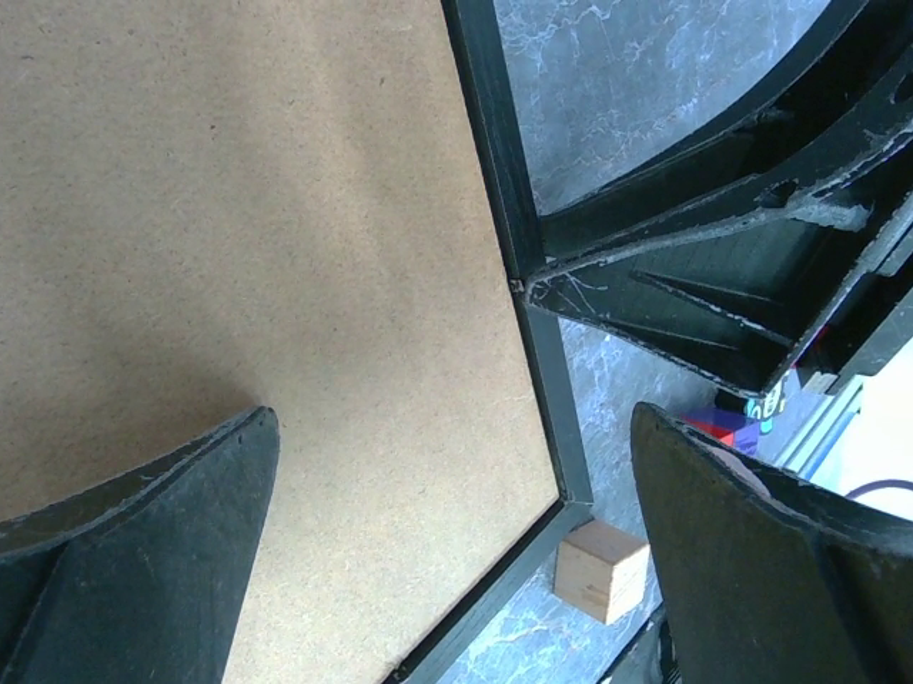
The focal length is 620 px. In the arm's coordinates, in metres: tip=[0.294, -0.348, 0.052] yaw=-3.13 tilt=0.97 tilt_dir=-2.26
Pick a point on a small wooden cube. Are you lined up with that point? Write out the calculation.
Small wooden cube: pixel (601, 552)
Spot straight below the gripper: (353, 387)
Offset right in the picture ~ 0.124 m
Offset up in the picture ~ -0.099 m
Picture right, in the arm's axes = (cos(yaw), sin(yaw)) = (cos(-3.13), sin(-3.13)) = (-1.000, -0.012)
Picture up, in the arm's axes = (-sin(yaw), cos(yaw)) = (0.012, -1.000)
Move = offset right * picture right + offset up * picture up = 0.124 * (-1.000, -0.012) + (-0.099) * (0.012, -1.000) = (-0.125, 0.098) m
New position = tip + move = (0.294, -0.348) + (-0.125, 0.098) = (0.169, -0.250) m
Length of the move = sqrt((-0.125)**2 + 0.098**2) = 0.159 m
Lined up (within 0.02 m)? 0.159 >= 0.02, so no
